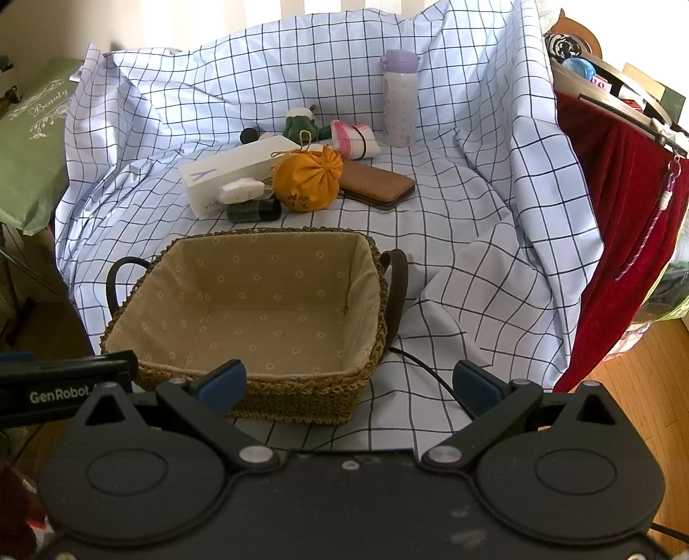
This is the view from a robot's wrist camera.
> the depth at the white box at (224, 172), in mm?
389 mm.
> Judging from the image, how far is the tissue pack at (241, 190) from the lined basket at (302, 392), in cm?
26.0 cm.
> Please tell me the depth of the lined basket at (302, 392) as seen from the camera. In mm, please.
194 mm.
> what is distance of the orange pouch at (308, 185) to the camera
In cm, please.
35.4 cm.
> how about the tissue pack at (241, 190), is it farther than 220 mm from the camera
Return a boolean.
True
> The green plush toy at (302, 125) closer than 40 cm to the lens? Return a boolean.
False
